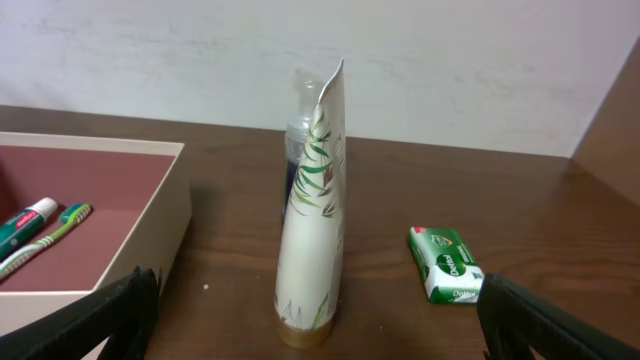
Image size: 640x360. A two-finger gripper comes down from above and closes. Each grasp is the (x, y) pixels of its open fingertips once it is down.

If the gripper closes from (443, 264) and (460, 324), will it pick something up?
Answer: No

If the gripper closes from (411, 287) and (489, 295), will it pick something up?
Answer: Yes

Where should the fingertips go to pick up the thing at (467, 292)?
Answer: [[415, 290], [486, 292]]

